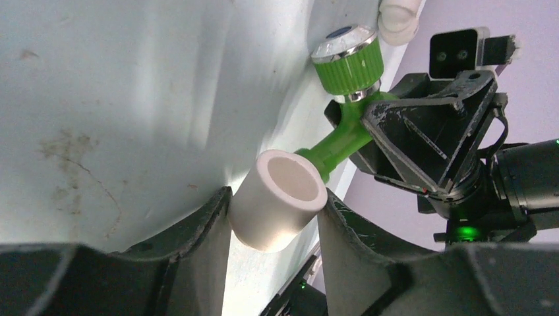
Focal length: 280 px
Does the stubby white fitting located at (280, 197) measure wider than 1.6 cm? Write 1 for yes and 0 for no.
1
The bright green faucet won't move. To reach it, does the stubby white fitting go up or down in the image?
up
